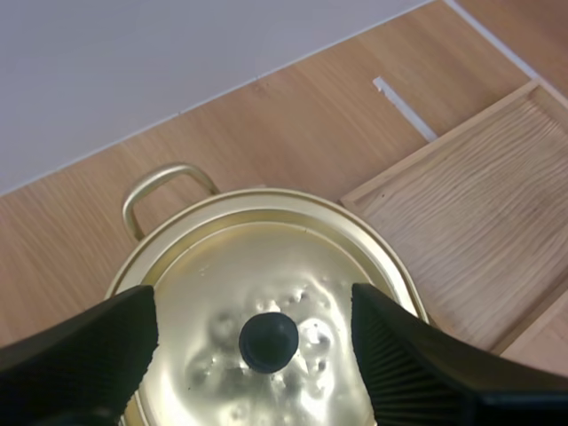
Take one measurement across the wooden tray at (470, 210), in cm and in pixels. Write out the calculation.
Actual size ≈ 15.8 cm
Opposite edges: (444, 135), (549, 306)
Size in the image = √((549 − 444)² + (306 − 135)²) = 201 px
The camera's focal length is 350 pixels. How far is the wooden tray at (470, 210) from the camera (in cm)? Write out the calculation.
Distance = focal length × actual size ÷ size in the image = 350 × 15.8 ÷ 201 = 27.5 cm
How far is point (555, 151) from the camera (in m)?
0.328
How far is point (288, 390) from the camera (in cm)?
16.5
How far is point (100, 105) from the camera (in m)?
0.246
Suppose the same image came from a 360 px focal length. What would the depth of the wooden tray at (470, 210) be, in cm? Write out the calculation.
Distance = focal length × actual size ÷ size in the image = 360 × 15.8 ÷ 201 = 28.3 cm
